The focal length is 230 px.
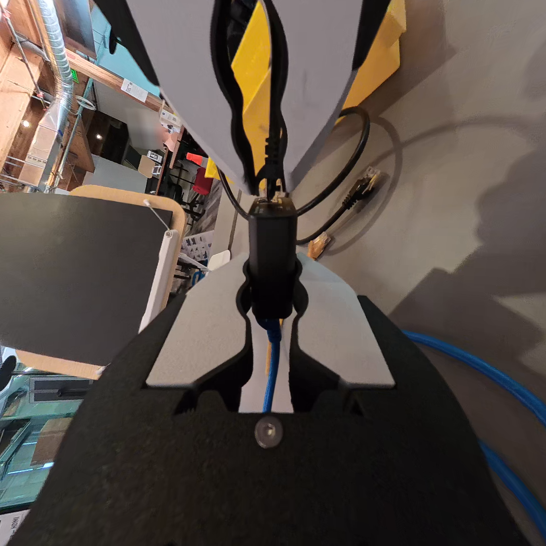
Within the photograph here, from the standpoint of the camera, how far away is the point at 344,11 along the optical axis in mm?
63

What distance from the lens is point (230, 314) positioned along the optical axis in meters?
0.085

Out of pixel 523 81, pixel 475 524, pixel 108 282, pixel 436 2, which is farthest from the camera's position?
pixel 108 282

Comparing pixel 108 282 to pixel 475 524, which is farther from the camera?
pixel 108 282

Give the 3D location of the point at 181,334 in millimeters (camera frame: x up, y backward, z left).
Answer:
(-21, -76, 30)

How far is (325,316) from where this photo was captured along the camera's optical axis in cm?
8.3

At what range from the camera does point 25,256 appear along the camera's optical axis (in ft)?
1.420

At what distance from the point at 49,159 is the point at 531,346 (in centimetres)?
622.9

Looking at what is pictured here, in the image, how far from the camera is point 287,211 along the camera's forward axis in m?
0.097

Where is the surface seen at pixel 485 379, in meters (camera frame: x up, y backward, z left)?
(-0.055, -0.119, -0.110)

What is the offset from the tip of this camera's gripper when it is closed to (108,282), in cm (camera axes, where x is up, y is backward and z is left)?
(-2.7, -26.1, 28.9)

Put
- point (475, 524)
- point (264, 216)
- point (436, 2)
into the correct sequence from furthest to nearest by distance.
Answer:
point (436, 2) > point (264, 216) > point (475, 524)

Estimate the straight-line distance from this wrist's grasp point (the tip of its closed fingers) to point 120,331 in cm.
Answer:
37.2

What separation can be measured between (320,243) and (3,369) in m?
4.175

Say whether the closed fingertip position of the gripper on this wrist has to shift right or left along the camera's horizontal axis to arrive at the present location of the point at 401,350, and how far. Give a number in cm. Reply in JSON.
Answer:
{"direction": "right", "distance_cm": 4.1}

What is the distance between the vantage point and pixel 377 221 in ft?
0.650

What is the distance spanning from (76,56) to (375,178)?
6.673 meters

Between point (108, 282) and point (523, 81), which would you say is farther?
point (108, 282)

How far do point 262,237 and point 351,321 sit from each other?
4.8cm

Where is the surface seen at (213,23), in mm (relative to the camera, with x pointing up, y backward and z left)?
(72, -66, 17)

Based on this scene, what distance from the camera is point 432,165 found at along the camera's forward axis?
0.551 feet

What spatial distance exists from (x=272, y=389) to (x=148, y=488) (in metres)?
0.116

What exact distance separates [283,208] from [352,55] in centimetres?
5.2

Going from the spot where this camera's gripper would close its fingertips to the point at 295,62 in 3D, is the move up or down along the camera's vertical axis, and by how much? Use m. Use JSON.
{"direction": "up", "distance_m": 0.056}

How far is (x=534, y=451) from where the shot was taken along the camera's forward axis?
10.1cm

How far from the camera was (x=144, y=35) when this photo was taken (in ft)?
0.225

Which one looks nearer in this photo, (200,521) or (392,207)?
(200,521)
